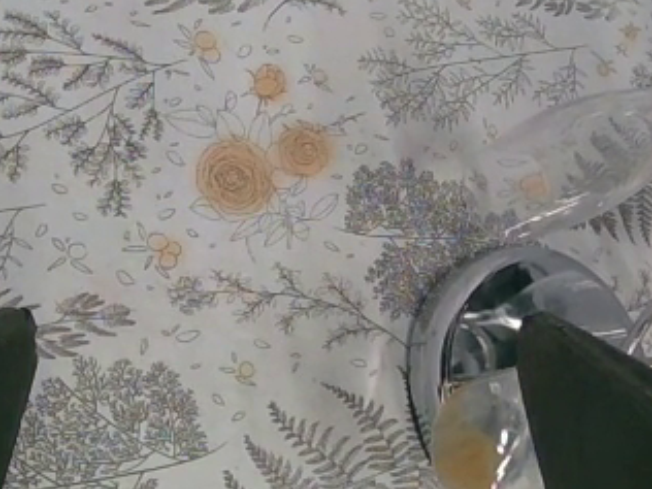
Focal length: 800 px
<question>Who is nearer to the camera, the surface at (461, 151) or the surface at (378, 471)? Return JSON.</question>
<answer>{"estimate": "surface at (378, 471)"}</answer>
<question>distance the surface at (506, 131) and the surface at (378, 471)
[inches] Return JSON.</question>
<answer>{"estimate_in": 8}</answer>
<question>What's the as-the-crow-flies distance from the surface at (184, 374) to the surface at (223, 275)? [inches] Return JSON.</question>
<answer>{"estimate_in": 2}</answer>
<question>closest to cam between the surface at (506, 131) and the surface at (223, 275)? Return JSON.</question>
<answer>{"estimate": "surface at (223, 275)"}</answer>
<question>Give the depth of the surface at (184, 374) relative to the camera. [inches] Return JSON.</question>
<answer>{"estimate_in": 14}</answer>
